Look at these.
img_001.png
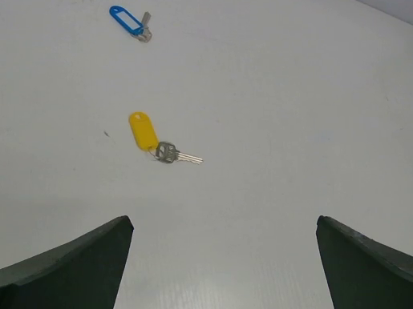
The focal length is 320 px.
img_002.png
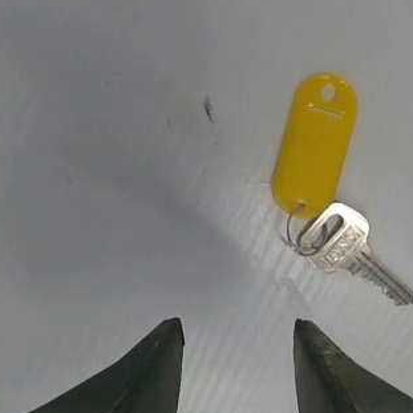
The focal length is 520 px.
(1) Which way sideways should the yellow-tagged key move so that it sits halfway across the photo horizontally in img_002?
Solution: left
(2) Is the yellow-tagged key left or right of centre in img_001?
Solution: left
